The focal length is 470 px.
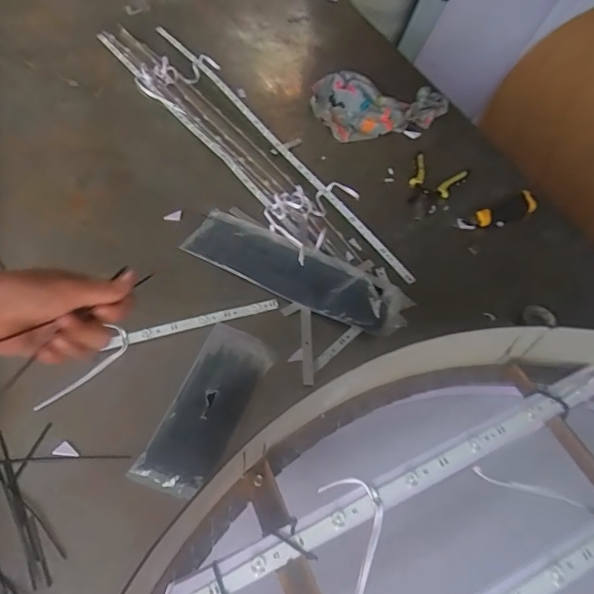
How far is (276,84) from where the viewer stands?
1.09 meters

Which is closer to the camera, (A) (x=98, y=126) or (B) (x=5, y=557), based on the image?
(B) (x=5, y=557)

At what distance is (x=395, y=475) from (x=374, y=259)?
0.38 metres

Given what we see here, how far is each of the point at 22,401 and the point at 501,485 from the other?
547 mm

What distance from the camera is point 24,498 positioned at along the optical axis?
1.561ft

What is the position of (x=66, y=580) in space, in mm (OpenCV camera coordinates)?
(-228, 280, 441)

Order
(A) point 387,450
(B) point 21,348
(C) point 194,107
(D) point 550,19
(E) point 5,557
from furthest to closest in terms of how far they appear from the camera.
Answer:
1. (D) point 550,19
2. (C) point 194,107
3. (A) point 387,450
4. (E) point 5,557
5. (B) point 21,348

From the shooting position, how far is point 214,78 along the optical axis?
3.343 feet

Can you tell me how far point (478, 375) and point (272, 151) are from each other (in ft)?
1.87

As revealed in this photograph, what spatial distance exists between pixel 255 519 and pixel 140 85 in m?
0.92

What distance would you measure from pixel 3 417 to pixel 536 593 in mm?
560

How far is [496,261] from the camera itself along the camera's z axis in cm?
82.9

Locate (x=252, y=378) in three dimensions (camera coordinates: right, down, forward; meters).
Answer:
(-0.057, 0.105, 0.592)

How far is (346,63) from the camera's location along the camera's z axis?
1.19 meters

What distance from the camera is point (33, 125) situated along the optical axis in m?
0.94

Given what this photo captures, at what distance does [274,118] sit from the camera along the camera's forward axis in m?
1.05

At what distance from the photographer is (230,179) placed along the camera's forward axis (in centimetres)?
84.7

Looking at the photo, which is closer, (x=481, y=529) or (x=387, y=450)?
(x=481, y=529)

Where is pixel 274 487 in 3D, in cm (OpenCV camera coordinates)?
(-2.2, 18.1, 43.7)

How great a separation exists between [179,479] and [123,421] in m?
0.10

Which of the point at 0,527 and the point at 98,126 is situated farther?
the point at 98,126

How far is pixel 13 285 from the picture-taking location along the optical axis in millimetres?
344

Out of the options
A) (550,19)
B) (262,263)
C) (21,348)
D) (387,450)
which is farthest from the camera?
(550,19)
